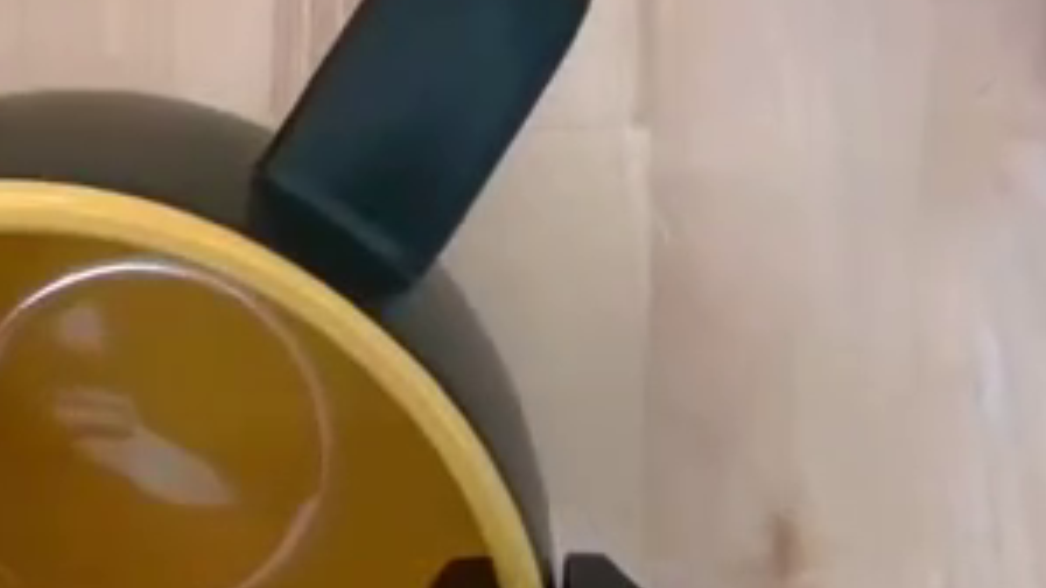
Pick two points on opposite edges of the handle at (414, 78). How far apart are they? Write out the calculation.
Real size: about 1.8 cm
Edge pixels: (344, 34), (508, 139)
Size in pixels = sqrt((508 - 344)^2 + (139 - 34)^2) = 195 px
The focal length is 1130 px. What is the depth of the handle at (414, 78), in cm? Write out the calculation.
Distance from the camera = focal length * real size / size in pixels = 1130 * 1.8 / 195 = 10.4 cm
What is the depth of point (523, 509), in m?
0.094
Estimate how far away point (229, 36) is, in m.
0.221
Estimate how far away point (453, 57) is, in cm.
10.5
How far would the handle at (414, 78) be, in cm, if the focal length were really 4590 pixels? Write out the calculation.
Distance from the camera = focal length * real size / size in pixels = 4590 * 1.8 / 195 = 42.4 cm
